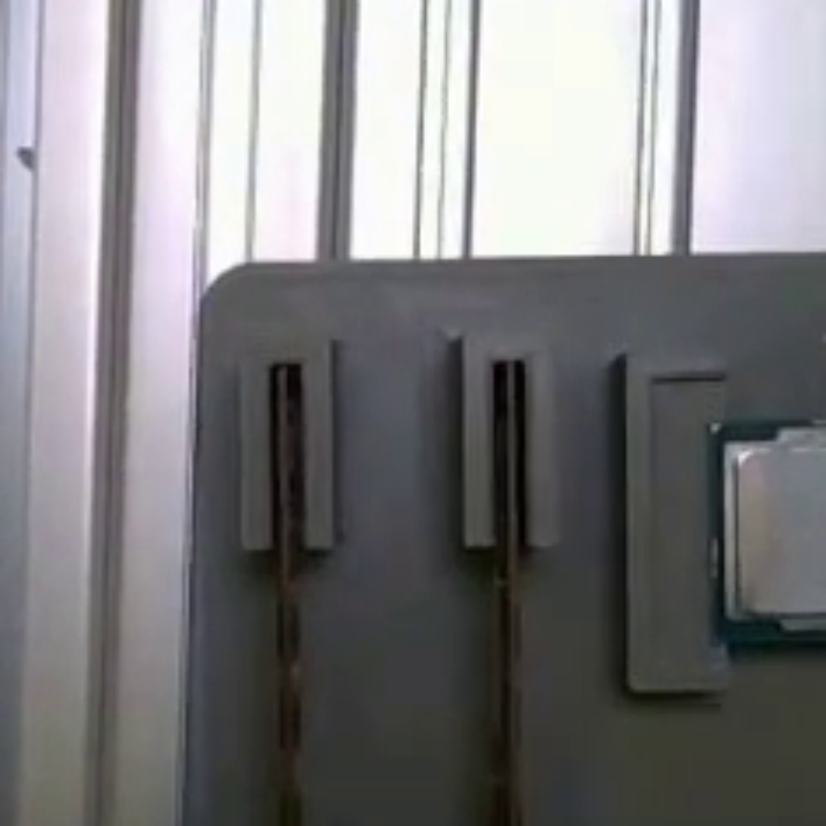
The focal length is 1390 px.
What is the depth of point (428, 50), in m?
0.25
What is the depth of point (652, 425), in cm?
23.2
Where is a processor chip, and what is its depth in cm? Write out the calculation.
Position in the image: (820, 498)
Opposite edges: (820, 425), (820, 642)
Size in the image = 642 - 425 = 217 px
Physical size ~ 3.6 cm
Depth = focal length * physical size / size in the image = 1390 * 3.6 / 217 = 23.1 cm
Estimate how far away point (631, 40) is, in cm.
24.7
